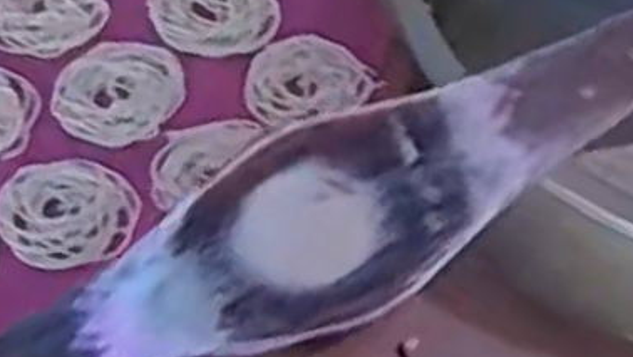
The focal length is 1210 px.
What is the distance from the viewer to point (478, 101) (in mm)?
377

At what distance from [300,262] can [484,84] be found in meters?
0.081

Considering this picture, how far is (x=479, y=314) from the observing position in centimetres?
72.9

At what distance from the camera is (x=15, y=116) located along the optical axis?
2.215 ft

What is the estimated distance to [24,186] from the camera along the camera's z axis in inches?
25.31

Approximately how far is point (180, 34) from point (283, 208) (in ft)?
1.238

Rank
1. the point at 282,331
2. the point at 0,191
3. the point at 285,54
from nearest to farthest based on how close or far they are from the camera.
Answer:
the point at 282,331 → the point at 0,191 → the point at 285,54

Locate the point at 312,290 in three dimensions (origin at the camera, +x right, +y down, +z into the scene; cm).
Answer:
(-0.1, 3.2, 35.1)

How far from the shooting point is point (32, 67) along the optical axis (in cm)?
70.7

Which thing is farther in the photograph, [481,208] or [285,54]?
[285,54]

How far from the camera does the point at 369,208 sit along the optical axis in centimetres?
36.3

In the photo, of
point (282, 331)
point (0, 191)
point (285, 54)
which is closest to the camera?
point (282, 331)

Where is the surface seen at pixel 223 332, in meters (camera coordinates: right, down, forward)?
(-0.027, 0.044, 0.346)

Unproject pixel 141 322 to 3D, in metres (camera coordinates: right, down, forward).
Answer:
(-0.051, 0.042, 0.353)

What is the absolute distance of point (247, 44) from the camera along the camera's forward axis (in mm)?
725

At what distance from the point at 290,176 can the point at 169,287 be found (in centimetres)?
5.1

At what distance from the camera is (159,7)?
73.6cm

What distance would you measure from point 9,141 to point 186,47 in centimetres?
12.2

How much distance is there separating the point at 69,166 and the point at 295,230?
1.059ft

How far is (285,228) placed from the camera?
36.3cm

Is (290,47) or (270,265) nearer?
(270,265)

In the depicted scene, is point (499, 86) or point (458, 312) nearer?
point (499, 86)
